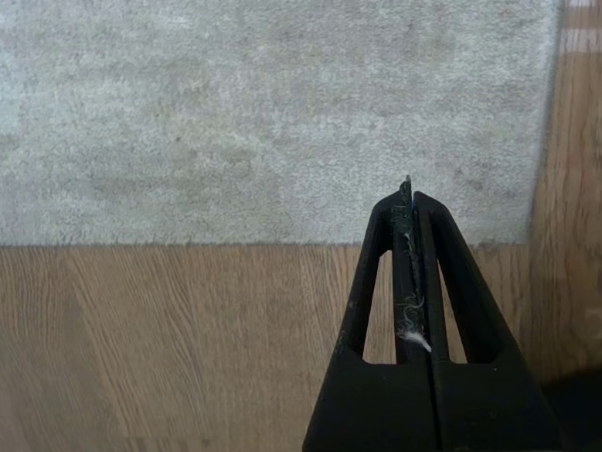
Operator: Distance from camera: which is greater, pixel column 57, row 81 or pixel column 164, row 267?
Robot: Pixel column 164, row 267 lies farther out.
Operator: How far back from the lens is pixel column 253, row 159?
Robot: Close to 19.2in.
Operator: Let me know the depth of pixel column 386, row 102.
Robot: Maybe 17.6in.
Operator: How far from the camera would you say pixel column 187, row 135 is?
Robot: About 19.3in.
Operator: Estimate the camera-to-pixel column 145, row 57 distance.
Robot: That's 18.4in.
